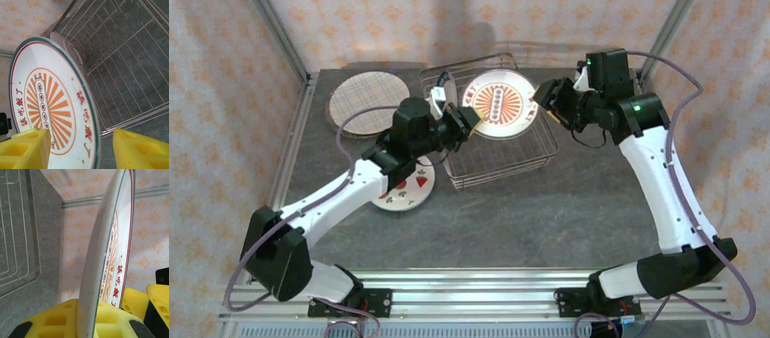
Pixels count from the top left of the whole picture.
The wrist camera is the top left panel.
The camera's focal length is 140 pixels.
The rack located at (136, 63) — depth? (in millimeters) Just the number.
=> 398
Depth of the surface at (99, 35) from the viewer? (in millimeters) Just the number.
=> 490
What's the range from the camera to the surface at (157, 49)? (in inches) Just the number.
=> 14.2
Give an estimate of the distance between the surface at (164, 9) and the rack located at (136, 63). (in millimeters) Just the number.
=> 150
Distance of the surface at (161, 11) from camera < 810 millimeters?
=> yes
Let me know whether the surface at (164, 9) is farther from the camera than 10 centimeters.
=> yes
